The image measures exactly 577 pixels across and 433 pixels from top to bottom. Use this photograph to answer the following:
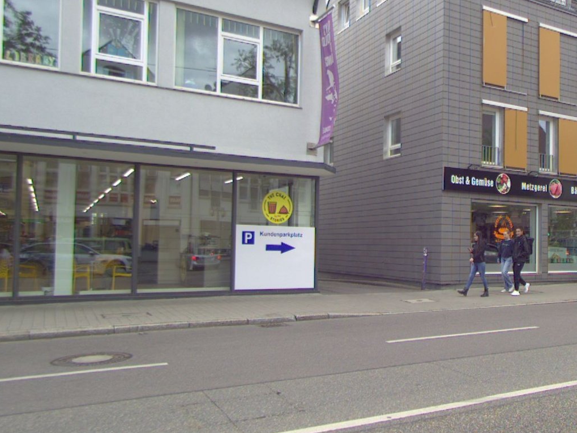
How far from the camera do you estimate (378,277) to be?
1799cm

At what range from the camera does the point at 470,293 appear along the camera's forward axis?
44.5 feet

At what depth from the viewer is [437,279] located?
51.8 feet

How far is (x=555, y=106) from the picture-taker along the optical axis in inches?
697

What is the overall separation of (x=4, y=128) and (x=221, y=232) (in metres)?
7.70

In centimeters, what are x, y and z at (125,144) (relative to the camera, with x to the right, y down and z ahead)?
(-315, -136, 1174)

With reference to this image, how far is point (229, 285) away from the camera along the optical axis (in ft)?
45.4

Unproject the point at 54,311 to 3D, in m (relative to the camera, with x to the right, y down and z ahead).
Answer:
(-4.04, 1.62, 10.65)

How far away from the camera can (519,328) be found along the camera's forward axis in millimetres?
8237

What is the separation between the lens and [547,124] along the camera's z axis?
17.8 metres

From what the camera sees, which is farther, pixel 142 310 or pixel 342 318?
pixel 142 310

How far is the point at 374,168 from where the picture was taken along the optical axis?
1928cm

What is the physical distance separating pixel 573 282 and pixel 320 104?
9.51 meters

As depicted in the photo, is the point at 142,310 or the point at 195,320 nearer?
the point at 195,320

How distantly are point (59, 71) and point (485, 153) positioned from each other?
13.2m

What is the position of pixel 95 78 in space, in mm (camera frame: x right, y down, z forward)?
(-3999, -2803, 12731)

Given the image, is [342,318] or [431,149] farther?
[431,149]

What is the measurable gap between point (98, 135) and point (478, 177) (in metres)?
10.3

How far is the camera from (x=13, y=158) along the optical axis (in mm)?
12318

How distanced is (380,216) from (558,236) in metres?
7.12

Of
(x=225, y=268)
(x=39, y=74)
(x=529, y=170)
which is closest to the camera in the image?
(x=39, y=74)

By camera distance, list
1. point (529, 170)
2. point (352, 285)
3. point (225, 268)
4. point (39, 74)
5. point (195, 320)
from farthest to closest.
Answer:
point (529, 170) > point (352, 285) > point (225, 268) > point (39, 74) > point (195, 320)

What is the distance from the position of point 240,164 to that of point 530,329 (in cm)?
799
